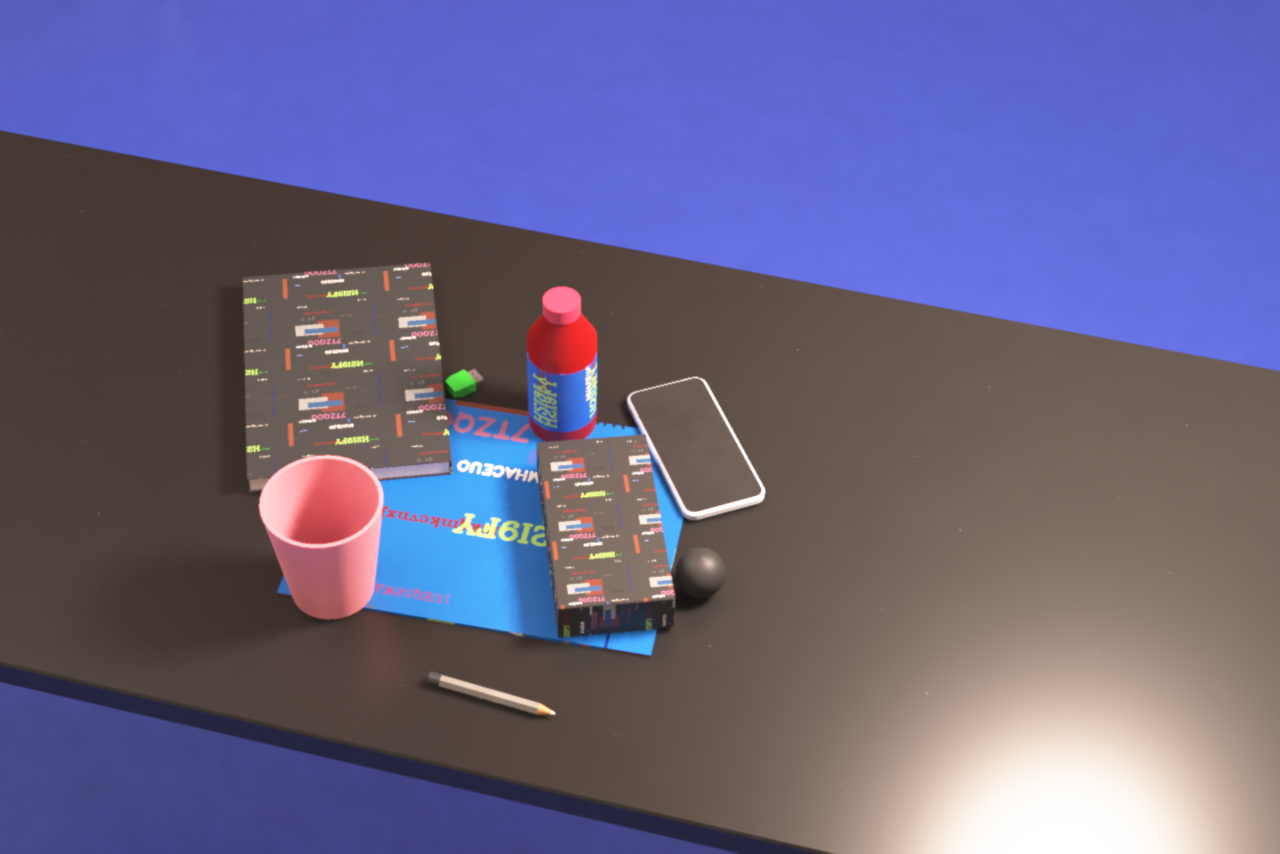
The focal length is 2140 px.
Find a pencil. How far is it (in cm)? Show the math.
Position in the image: (487, 694)
Edges: (427, 676), (554, 713)
Apparent size = √((554 − 427)² + (713 − 676)²) = 132 px
Actual size ≈ 10.0 cm
Depth = focal length × actual size / apparent size = 2140 × 10.0 / 132 = 162.1 cm
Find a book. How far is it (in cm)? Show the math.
Position in the image: (344, 372)
Edges: (245, 385), (441, 367)
Apparent size = √((441 − 245)² + (385 − 367)²) = 197 px
Actual size ≈ 16.5 cm
Depth = focal length × actual size / apparent size = 2140 × 16.5 / 197 = 179.2 cm
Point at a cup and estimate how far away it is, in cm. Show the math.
Position in the image: (325, 516)
Edges: (321, 456), (321, 618)
Apparent size = 618 − 456 = 162 px
Actual size ≈ 12.5 cm
Depth = focal length × actual size / apparent size = 2140 × 12.5 / 162 = 165.1 cm
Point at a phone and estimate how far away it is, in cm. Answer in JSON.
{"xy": [695, 448], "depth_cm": 176.7}
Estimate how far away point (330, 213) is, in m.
1.976
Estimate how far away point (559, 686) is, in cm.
161.1
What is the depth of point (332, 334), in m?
1.839
